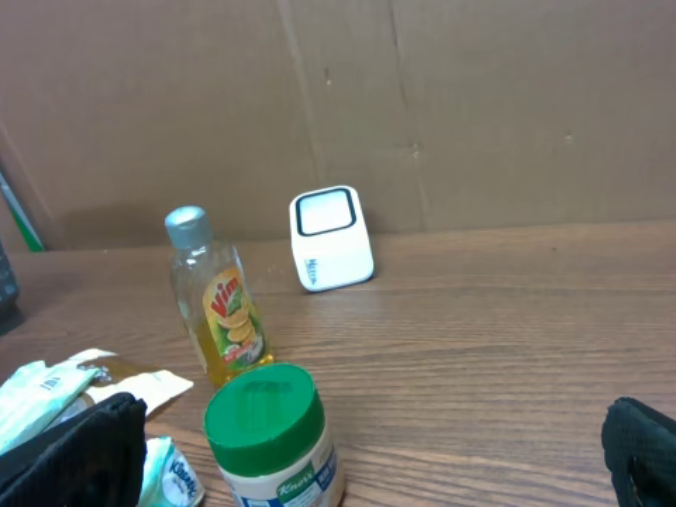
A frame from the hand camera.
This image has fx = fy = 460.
1. Tapping the yellow bottle at column 216, row 304 on its right side as the camera sees it: will that move the yellow bottle at column 216, row 304 away from the white barcode scanner? Return JSON.
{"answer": "yes"}
2. Suppose the image is mirrored top-to-bottom; is the white barcode scanner then positioned higher in it than the green-lidded jar? Return JSON.
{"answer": "no"}
3. If you listed the objects in the order a Hebrew reader scans a line, which comes first, the yellow bottle at column 216, row 304 or the white barcode scanner? Return JSON.
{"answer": "the white barcode scanner"}
4. Which direction in the picture, left or right, would the green-lidded jar travel if it were pushed directly away from the gripper? Return JSON.
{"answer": "left"}
